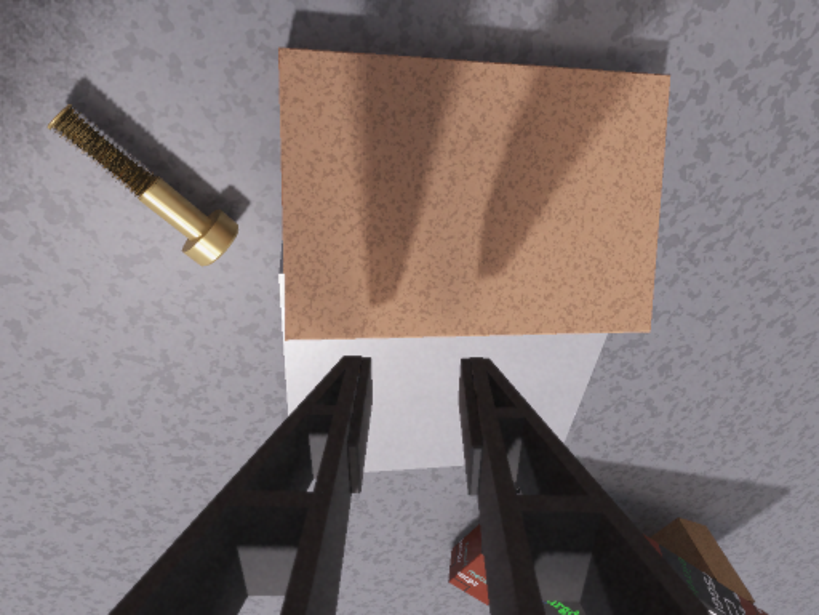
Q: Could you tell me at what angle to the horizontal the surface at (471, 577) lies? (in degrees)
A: Approximately 22°.
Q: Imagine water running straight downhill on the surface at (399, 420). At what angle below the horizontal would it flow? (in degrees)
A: Approximately 0°.
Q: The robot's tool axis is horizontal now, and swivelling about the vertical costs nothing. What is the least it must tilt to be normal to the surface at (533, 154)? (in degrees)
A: Approximately 62°.
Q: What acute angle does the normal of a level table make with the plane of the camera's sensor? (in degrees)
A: Approximately 53°.
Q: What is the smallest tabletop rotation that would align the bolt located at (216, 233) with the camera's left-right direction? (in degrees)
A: Approximately 52°.
